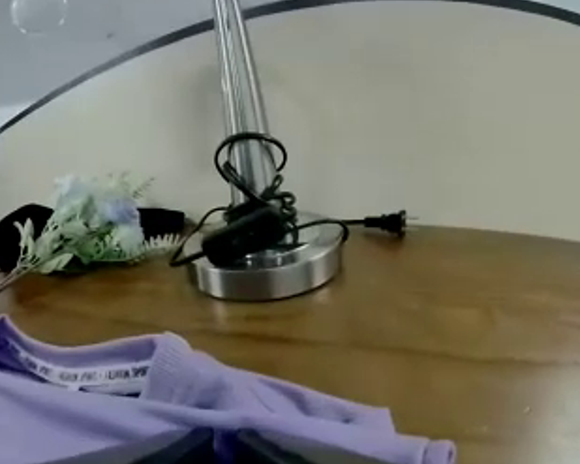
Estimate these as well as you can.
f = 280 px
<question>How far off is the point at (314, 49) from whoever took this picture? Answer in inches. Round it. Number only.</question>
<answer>12</answer>
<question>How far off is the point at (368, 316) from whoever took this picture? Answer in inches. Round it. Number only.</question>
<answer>7</answer>
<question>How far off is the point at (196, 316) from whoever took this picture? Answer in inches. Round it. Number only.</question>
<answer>8</answer>
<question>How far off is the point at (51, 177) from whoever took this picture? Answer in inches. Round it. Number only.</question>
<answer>17</answer>
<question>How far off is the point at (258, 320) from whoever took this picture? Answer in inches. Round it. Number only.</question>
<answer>7</answer>
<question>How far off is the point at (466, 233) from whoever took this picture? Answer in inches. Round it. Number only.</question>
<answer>13</answer>
